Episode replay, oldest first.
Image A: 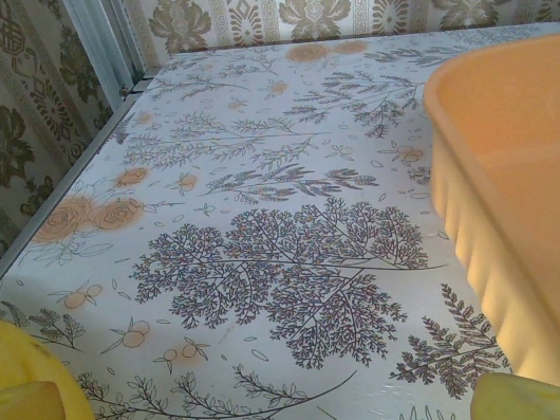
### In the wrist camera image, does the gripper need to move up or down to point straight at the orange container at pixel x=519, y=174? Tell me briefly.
Up, in the camera frame.

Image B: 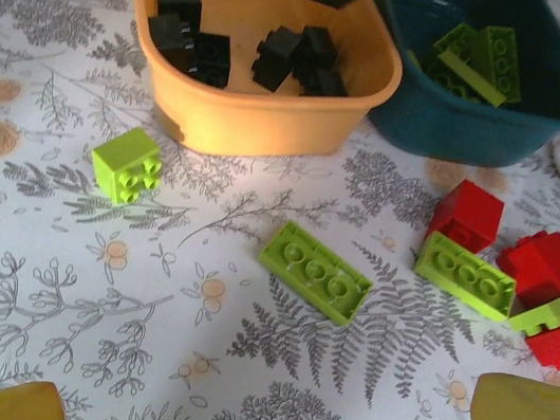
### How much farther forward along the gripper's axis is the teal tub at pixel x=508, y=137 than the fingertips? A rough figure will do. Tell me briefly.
Approximately 225 mm.

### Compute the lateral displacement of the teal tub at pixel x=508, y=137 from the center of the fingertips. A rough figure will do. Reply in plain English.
For the teal tub at pixel x=508, y=137: 174 mm to the right.

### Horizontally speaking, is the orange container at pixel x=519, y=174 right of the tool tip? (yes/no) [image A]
yes

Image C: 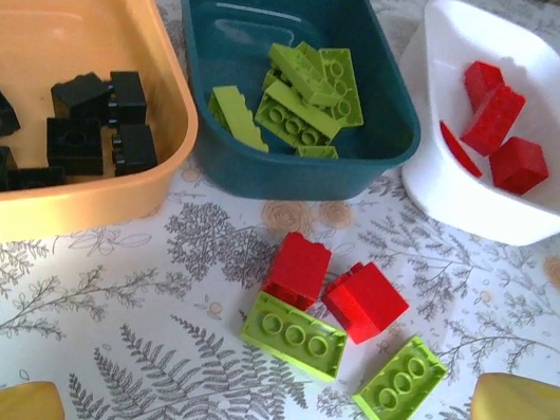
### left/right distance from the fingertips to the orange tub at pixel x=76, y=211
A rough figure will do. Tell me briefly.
Estimate: 99 mm to the left.

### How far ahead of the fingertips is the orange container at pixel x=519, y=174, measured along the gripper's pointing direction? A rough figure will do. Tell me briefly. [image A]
Approx. 150 mm.

